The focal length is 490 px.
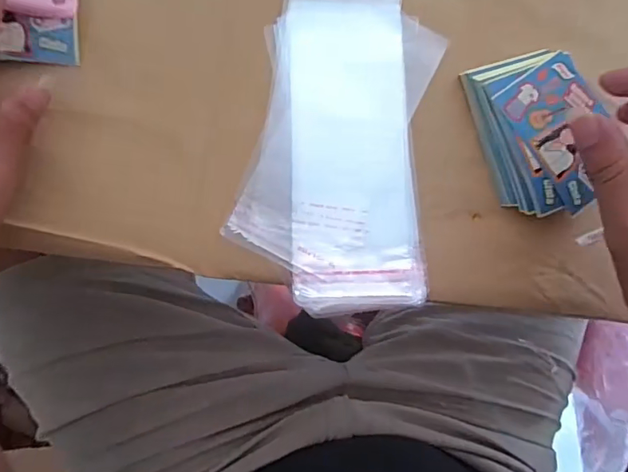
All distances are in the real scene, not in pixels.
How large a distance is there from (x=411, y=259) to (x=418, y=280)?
1.4cm

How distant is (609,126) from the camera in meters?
0.234

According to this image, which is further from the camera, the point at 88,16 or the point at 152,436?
the point at 152,436

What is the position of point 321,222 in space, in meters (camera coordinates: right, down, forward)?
(0.005, -0.009, 0.297)

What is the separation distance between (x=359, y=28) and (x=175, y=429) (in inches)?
14.33

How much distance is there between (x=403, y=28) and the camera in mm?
310

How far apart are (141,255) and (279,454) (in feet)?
0.731

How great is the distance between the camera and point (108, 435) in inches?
17.11

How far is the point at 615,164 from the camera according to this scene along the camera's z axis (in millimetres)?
234

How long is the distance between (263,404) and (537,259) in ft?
0.915

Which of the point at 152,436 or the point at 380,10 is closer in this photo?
the point at 380,10

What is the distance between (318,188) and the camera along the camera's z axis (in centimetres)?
29.8

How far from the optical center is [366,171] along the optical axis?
0.990 ft

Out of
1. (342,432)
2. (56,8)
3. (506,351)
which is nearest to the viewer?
(56,8)

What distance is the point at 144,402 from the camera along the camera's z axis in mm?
439

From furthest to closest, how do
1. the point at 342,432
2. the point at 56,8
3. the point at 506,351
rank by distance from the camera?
the point at 506,351 > the point at 342,432 > the point at 56,8

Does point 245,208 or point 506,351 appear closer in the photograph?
point 245,208

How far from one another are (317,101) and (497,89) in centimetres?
11.4

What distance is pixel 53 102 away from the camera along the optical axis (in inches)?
11.17

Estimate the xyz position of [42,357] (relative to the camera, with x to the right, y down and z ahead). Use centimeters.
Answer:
(-23.2, 10.3, 43.4)

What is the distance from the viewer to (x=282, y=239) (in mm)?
290

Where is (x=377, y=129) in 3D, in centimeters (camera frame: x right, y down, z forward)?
(4.0, -6.7, 30.4)

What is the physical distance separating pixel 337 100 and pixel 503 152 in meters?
0.110
